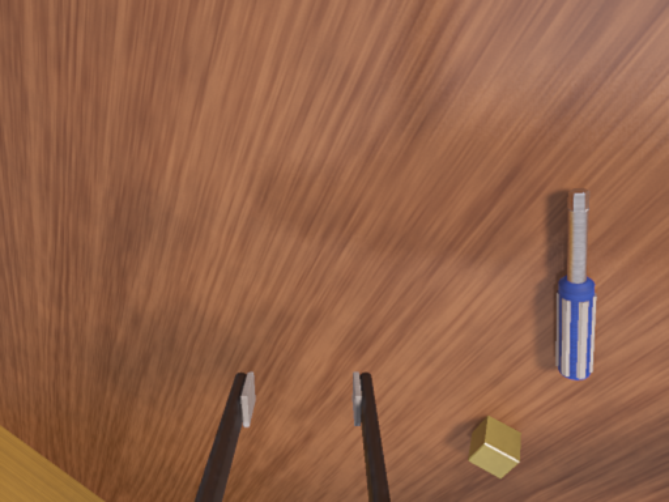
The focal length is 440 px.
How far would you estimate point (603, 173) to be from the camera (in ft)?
0.752

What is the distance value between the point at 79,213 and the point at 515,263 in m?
0.387

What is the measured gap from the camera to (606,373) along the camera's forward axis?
0.285 m

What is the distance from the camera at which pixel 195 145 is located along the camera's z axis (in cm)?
32.3

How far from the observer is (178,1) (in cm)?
27.3

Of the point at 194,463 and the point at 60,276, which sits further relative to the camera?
the point at 194,463

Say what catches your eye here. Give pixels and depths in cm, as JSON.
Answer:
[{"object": "cube", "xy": [495, 447], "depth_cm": 31.9}, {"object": "screwdriver", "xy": [576, 296], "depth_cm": 24.7}]

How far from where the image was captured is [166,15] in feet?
0.921

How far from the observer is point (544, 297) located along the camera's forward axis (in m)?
0.276

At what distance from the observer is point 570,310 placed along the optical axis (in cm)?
25.3

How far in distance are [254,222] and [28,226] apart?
0.288 m

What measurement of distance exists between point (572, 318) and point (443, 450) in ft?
0.623

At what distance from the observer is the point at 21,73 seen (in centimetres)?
35.5

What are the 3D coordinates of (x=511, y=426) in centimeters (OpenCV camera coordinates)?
(13.7, 13.6, 33.8)

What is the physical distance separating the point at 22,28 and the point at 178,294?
0.245 metres

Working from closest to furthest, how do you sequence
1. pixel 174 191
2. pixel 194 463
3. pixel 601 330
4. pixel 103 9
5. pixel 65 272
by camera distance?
pixel 601 330, pixel 103 9, pixel 174 191, pixel 65 272, pixel 194 463

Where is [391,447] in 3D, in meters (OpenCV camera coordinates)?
(0.053, 0.184, 0.407)

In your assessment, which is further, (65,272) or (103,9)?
(65,272)
